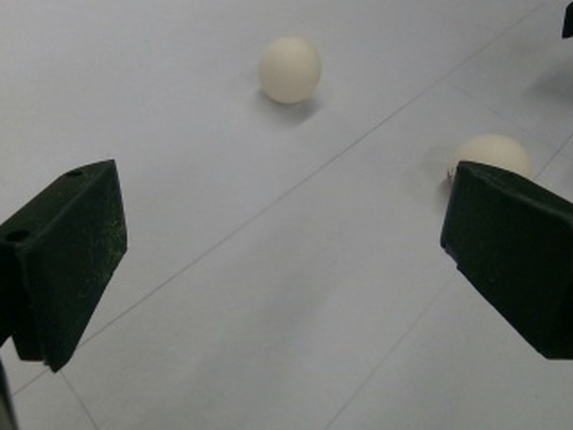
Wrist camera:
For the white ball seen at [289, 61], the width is 3.7cm.
